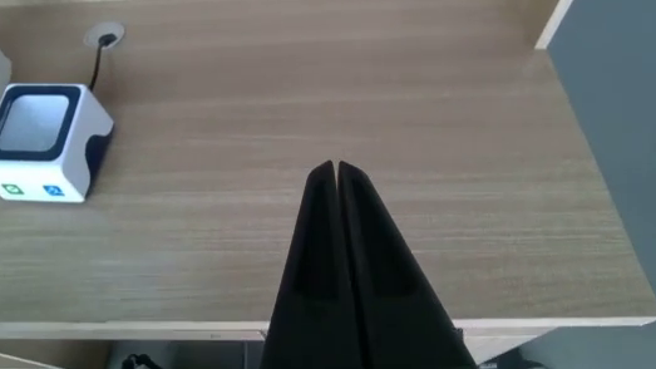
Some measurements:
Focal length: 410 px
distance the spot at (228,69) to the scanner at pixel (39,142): 220 mm.
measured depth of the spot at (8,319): 321 mm.
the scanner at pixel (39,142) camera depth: 364 mm.
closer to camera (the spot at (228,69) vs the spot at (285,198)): The spot at (285,198).
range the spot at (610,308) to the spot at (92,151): 486 mm.
